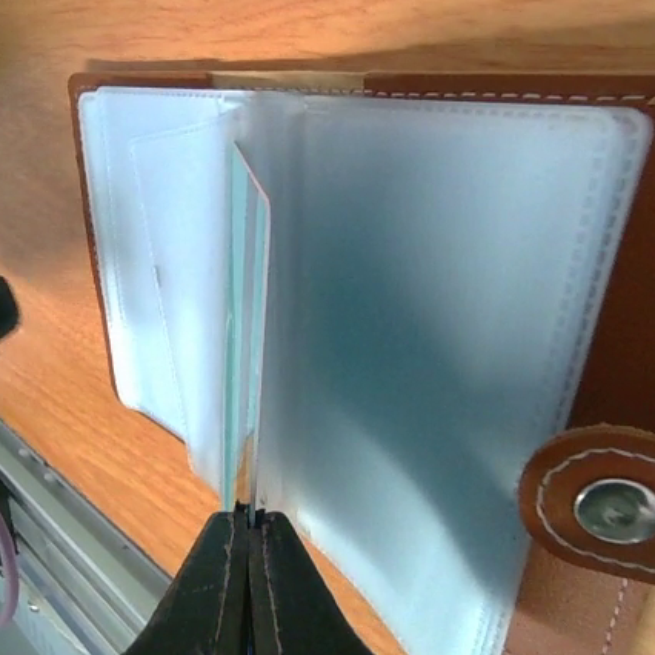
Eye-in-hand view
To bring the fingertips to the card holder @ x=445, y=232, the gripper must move 1.2 in to the right, 1.7 in up and 0.8 in forward.
